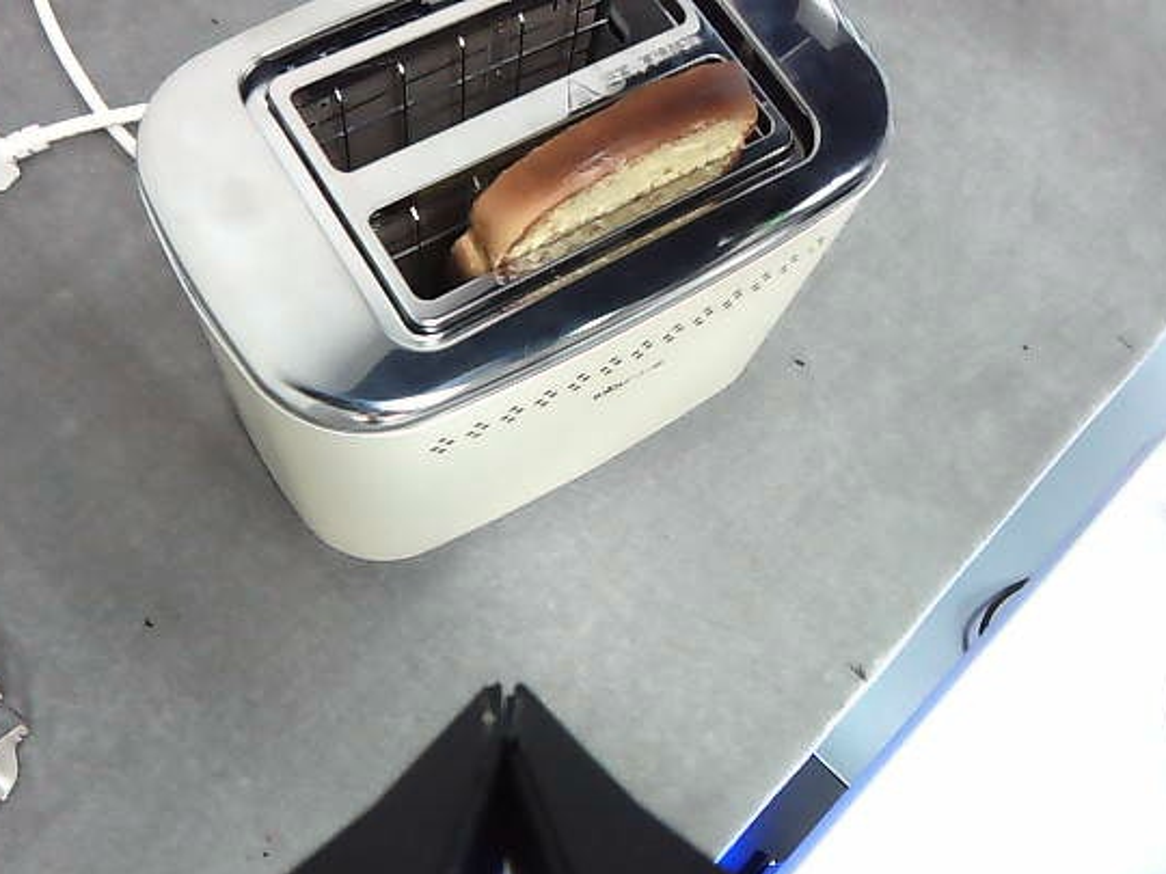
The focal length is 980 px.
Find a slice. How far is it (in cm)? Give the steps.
Location: (672, 134)
Endpoints: (453, 249), (751, 94)
Span in pixels = sqrt((751 - 453)^2 + (249 - 94)^2) = 336 px
Real span ≈ 10.7 cm
Distance = focal length * real span / span in pixels = 980 * 10.7 / 336 = 31.2 cm
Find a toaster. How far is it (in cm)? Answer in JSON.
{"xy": [318, 152], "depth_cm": 31.5}
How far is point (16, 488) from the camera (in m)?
0.465
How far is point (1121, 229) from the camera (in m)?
0.562
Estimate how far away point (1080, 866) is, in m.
0.450
